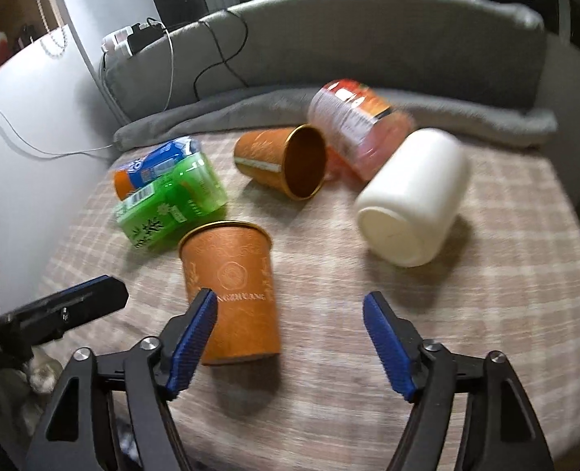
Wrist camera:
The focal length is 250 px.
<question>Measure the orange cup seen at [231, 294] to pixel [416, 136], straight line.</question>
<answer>18.6 cm</answer>
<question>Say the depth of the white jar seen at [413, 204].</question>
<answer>14.2 cm</answer>
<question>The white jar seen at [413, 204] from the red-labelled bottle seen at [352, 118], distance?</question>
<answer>11.0 cm</answer>
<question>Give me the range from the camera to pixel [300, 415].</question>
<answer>13.9 cm</answer>
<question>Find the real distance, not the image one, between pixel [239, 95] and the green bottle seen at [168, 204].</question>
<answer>24.1 cm</answer>
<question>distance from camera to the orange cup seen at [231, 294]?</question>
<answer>14.1 cm</answer>
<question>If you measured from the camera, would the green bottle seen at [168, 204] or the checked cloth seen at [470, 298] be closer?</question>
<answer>the checked cloth</answer>
